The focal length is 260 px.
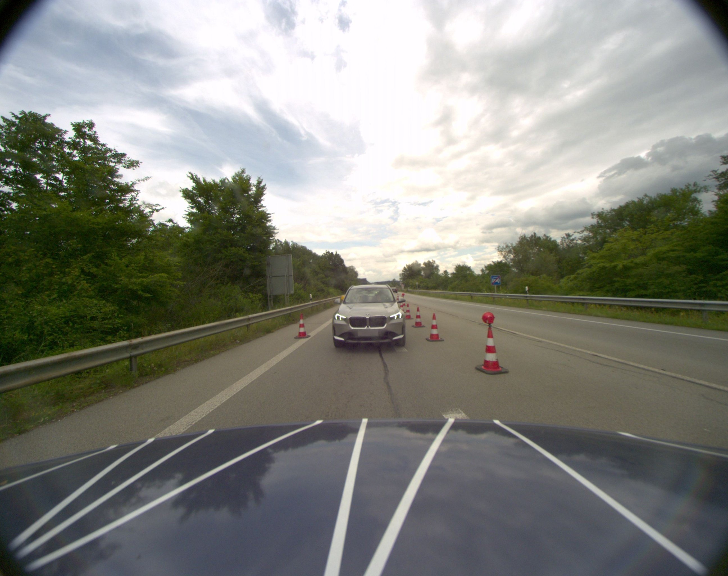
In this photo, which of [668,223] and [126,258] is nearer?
[126,258]

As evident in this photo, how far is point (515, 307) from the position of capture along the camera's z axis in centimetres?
1652

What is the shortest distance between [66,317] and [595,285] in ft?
83.6

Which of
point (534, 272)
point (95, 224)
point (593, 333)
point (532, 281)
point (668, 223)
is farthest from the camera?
point (534, 272)

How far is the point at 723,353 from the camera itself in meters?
5.52

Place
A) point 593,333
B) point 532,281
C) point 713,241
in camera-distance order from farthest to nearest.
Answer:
point 532,281
point 713,241
point 593,333

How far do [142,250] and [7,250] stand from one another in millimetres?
2769

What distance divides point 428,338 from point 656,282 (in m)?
13.1

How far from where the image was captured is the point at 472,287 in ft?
108

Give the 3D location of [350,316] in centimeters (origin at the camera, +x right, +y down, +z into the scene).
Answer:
(-35, 61, 617)

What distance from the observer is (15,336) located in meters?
4.49

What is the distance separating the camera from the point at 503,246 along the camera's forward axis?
4731 cm

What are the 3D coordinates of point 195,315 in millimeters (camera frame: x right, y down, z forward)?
(-6768, 993, 10159)

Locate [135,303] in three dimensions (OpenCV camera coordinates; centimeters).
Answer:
(-719, 40, 799)

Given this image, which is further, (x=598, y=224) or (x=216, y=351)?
(x=598, y=224)

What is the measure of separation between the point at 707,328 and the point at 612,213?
7337 cm

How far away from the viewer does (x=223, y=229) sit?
14.6 meters

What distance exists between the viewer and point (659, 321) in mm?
9923

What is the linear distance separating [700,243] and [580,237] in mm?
48456

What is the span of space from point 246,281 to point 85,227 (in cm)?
983

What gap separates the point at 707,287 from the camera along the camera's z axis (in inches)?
466

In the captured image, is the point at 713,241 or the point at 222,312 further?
the point at 713,241

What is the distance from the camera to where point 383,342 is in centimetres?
596
